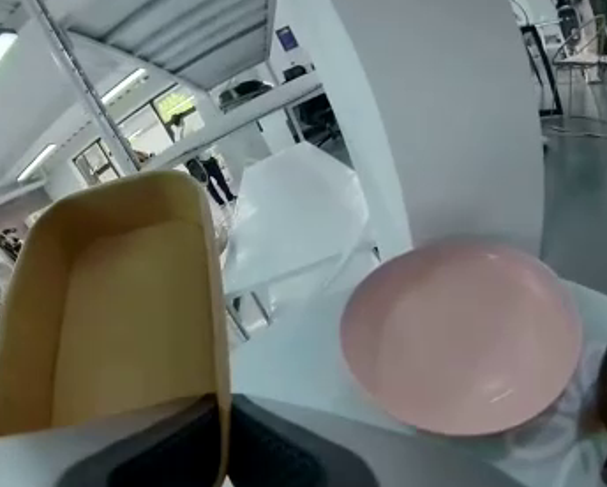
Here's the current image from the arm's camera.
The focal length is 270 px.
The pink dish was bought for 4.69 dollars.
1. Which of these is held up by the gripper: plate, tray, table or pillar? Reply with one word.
Tray
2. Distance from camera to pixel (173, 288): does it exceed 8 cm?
yes
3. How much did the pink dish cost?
4.69 dollars
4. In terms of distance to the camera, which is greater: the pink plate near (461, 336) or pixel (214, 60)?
pixel (214, 60)
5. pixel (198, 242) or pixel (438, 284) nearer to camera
pixel (198, 242)
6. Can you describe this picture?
A dark gripper holds an empty yellowish-tan tray beside a pink dish on a pale table, with a bright white workspace and a person in the background.
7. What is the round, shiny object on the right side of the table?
It is a pink plate or shallow bowl.
